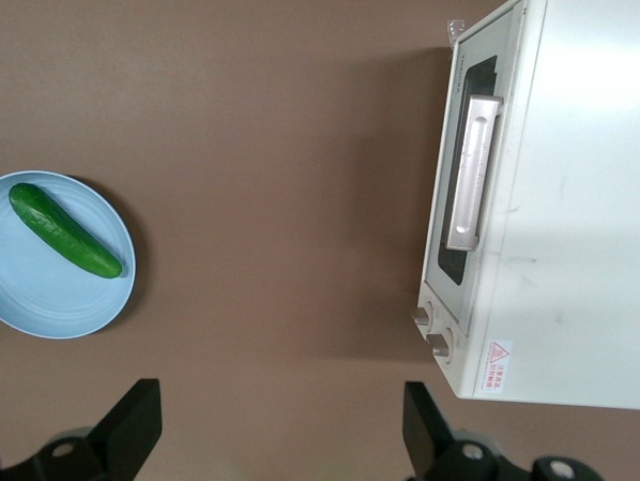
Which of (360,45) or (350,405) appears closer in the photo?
(360,45)

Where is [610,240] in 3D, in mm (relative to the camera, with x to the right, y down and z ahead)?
(249, 0, 352)

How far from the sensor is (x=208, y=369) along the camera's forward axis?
23.55 inches

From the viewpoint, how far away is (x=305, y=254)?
22.20 inches

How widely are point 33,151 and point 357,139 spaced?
0.417m

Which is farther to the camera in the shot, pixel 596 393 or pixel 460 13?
pixel 460 13

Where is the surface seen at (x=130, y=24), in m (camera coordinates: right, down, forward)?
(-0.230, -0.262, 0.492)

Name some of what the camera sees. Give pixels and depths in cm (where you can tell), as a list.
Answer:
- plate (33, 292): 55.8 cm
- door (452, 255)

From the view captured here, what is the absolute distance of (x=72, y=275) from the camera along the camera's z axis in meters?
0.555

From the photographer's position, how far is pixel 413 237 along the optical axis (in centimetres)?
56.3

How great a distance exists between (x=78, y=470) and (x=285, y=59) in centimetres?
50.2

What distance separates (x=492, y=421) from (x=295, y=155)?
1.634 ft

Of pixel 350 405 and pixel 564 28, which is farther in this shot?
pixel 350 405

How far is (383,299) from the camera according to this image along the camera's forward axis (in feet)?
1.910

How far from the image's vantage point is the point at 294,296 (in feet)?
1.894

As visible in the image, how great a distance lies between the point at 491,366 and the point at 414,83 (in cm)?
34.7

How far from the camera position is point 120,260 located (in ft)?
1.790

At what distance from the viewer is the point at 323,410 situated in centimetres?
62.1
